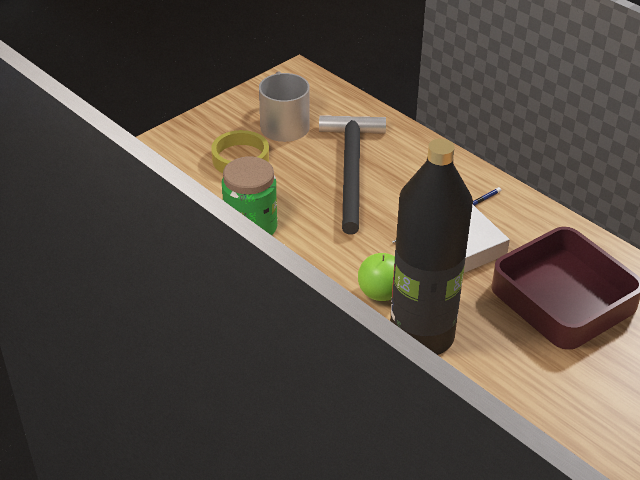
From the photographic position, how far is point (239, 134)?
172.3 centimetres

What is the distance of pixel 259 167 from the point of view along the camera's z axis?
1.519 metres

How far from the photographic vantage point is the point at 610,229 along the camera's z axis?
2.080 metres

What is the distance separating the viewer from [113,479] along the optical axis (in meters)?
1.662

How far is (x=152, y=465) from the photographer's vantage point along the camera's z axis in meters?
1.488

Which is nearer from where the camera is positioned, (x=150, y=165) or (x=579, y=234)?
(x=150, y=165)

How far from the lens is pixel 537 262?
1528 millimetres

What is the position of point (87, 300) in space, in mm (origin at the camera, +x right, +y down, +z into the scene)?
(-299, 78, 1368)

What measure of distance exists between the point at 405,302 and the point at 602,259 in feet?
1.074

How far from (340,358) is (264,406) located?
197 millimetres

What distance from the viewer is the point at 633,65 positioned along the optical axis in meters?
1.858

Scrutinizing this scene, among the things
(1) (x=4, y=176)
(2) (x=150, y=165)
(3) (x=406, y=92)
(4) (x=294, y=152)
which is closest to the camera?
(2) (x=150, y=165)

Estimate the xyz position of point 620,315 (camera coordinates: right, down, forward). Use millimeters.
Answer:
(405, 102, 1433)

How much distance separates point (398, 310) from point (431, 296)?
0.062 meters

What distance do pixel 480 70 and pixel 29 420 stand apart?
3.592 ft

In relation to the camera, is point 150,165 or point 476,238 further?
point 476,238

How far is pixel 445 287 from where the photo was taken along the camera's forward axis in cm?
131.5
